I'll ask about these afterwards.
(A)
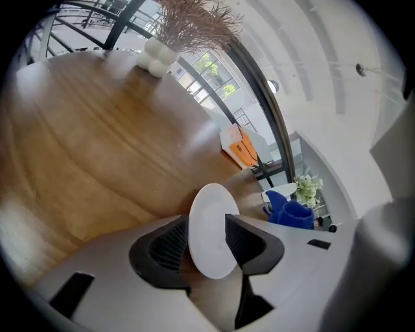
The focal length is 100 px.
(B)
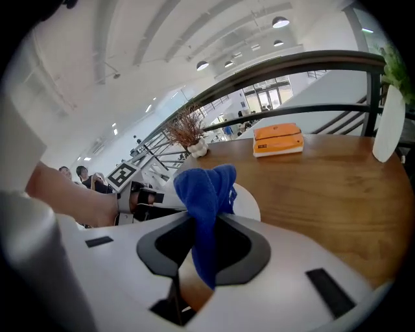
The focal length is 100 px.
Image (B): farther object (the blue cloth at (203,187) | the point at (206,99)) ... the point at (206,99)
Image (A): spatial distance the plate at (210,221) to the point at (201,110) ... 13.1 in
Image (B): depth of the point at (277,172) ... 9.6 in
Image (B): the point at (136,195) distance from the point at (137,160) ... 83.4 in
